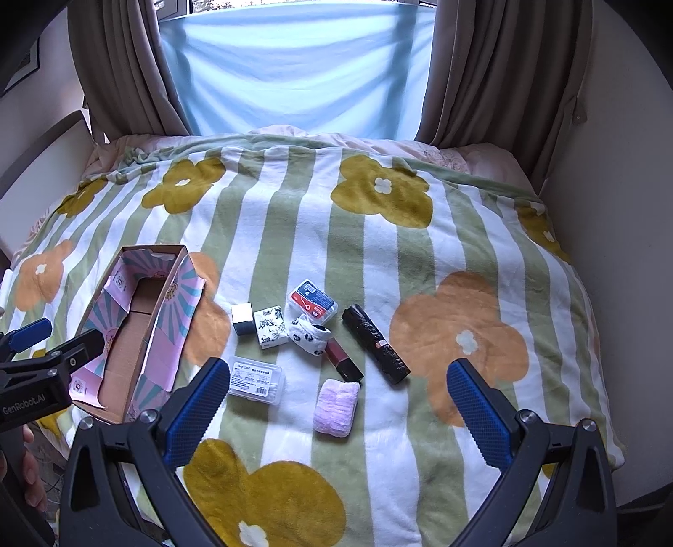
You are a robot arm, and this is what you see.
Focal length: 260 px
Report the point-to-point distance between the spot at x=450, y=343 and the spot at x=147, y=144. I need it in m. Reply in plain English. distance from the spot at x=450, y=343 to the spot at x=147, y=144 is roughly 1.316 m
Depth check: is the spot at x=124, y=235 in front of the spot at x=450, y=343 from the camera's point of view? no
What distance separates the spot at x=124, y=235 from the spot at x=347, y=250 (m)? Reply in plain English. In the real scene, the spot at x=124, y=235 and the spot at x=347, y=250 are separated by 0.546 m, point to point.
